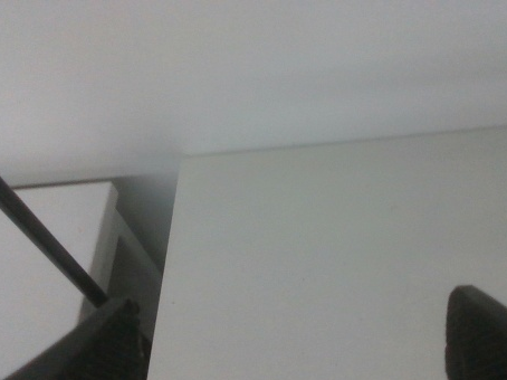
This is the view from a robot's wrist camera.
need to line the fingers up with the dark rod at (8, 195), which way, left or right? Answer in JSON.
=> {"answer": "left"}
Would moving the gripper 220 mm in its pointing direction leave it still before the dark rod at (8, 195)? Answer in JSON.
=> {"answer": true}
